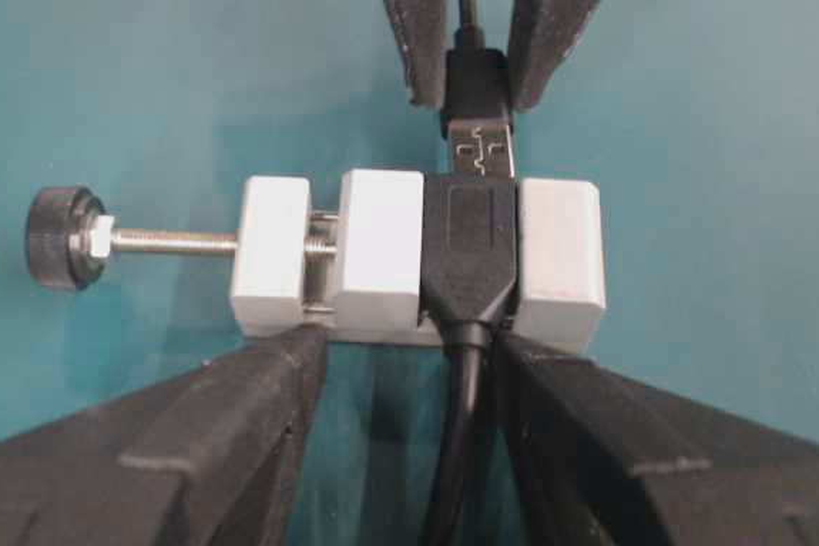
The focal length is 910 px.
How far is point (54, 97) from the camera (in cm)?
19.5
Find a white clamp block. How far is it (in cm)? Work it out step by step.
Location: (382, 247)
Endpoints: (370, 328), (376, 170)
Span in pixels = √((376 − 370)² + (328 − 170)²) = 158 px
Actual span ≈ 2.7 cm
Distance = focal length × actual span / span in pixels = 910 × 2.7 / 158 = 15.6 cm
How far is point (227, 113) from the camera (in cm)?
19.4
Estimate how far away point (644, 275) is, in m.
0.175
